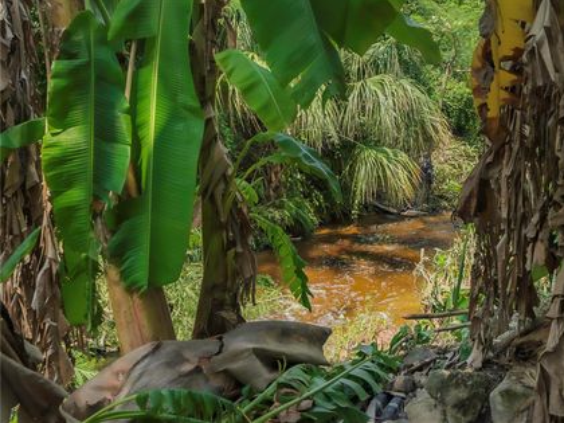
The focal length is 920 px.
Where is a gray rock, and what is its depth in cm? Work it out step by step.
Location: (459, 394)
Opposite edges: (426, 382), (486, 402)
Size in the image = sqrt((486 - 426)**2 + (402 - 382)**2) = 63 px
Physical size ~ 26.0 cm
Depth = focal length * physical size / size in the image = 920 * 26.0 / 63 = 379.7 cm
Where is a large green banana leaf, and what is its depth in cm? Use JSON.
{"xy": [160, 129], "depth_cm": 380.3}
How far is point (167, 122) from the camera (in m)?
3.81
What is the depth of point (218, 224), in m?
4.36
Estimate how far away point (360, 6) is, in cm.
330.6
